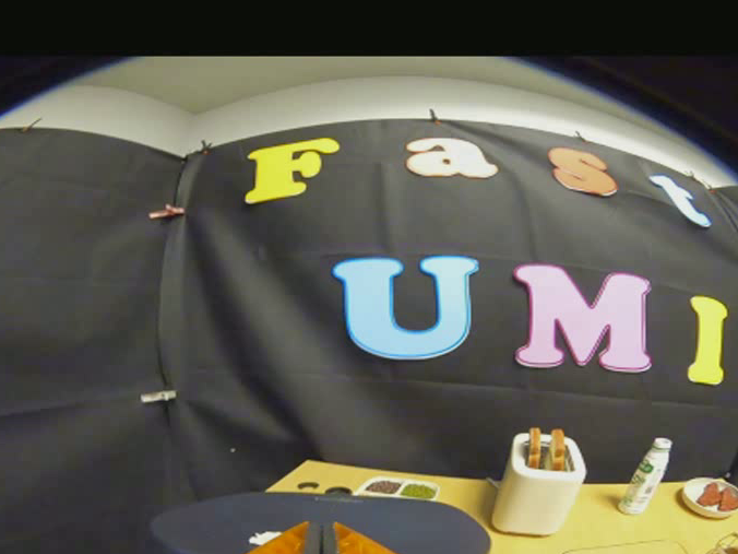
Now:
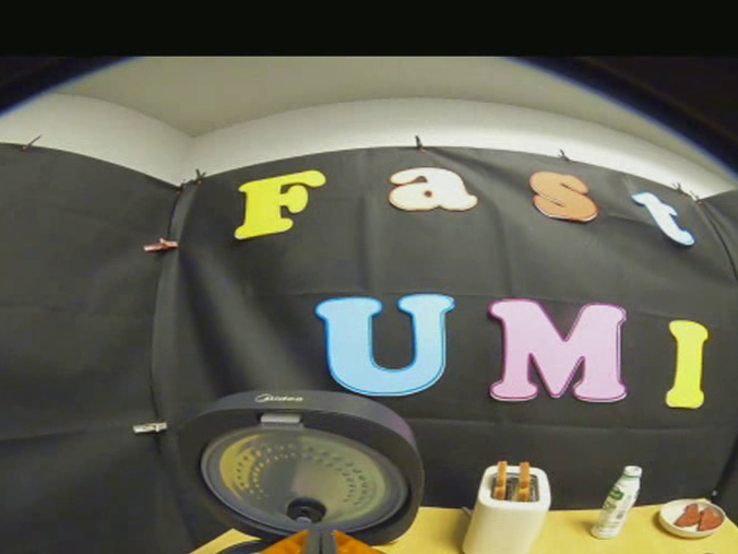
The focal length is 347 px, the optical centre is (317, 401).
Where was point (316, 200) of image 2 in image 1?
[330, 165]
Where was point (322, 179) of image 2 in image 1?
[336, 146]
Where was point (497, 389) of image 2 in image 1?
[523, 354]
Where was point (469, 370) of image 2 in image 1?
[494, 335]
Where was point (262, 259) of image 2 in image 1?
[275, 222]
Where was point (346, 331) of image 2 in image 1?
[366, 292]
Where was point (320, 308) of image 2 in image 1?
[338, 269]
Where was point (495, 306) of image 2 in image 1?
[520, 270]
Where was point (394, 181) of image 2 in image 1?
[411, 149]
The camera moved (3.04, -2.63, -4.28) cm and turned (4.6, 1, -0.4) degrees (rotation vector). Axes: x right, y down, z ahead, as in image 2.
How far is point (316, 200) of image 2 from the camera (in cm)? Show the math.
Same point in image 1: (330, 165)
Lens distortion: too large to triangulate
Depth by eye ≈ 80.7 cm
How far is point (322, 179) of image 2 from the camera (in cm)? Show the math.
Same point in image 1: (336, 146)
Lens distortion: too large to triangulate
Depth by eye ≈ 79.1 cm
